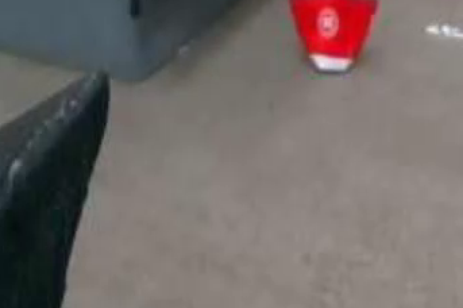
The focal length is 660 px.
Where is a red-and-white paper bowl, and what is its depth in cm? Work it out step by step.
Pixel: (335, 11)
Endpoints: (296, 26), (370, 26)
Span in the image = 370 - 296 = 74 px
Physical span ≈ 12.2 cm
Depth = focal length * physical span / span in the image = 660 * 12.2 / 74 = 108.8 cm
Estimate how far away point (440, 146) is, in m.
0.930
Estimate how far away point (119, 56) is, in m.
1.053
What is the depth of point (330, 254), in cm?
76.0
